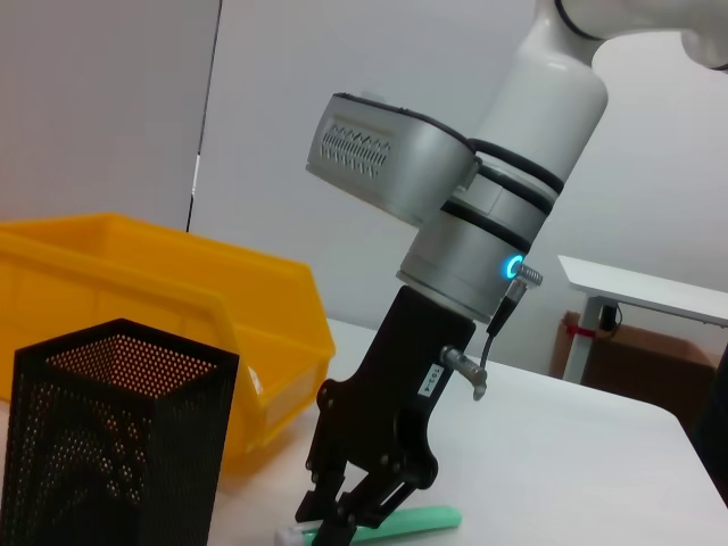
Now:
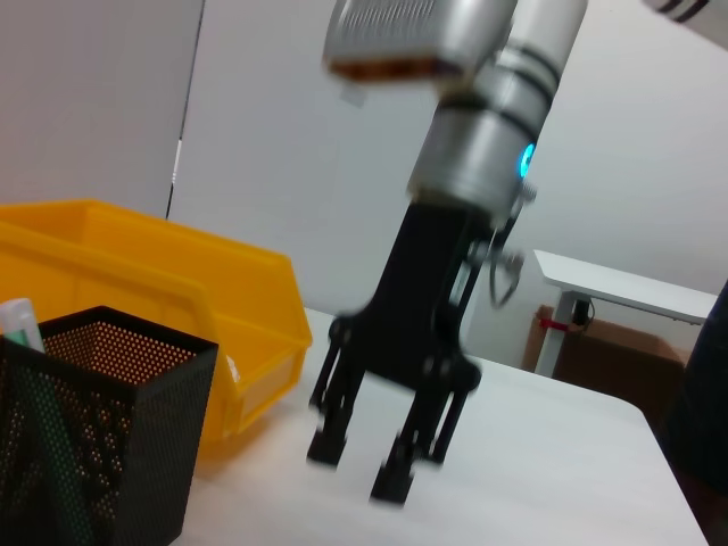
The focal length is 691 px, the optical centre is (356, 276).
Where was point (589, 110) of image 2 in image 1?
[611, 113]
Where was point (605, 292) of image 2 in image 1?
[633, 297]
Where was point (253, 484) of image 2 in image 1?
[277, 498]
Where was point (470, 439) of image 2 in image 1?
[499, 449]
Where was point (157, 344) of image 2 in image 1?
[177, 356]
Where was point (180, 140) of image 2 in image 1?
[198, 155]
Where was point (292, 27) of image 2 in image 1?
[309, 36]
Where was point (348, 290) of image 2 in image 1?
[370, 302]
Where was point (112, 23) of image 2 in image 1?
[129, 37]
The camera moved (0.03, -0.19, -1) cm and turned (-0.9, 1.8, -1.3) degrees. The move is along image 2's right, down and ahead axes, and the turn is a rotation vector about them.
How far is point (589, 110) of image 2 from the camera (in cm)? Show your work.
Same point in image 1: (611, 113)
Lens distortion: small
Without the rotation = (611, 113) rotated by (0.9, -1.8, 1.3) degrees = (591, 109)
Parallax in x = 591 - 589 = 2 px, too small to triangulate
Depth by eye ~ 258.6 cm
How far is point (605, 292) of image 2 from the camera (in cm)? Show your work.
Same point in image 1: (633, 297)
Lens distortion: small
Without the rotation = (633, 297) rotated by (0.9, -1.8, 1.3) degrees = (608, 292)
Parallax in x = 608 - 605 = 3 px, too small to triangulate
Depth by eye ~ 192.7 cm
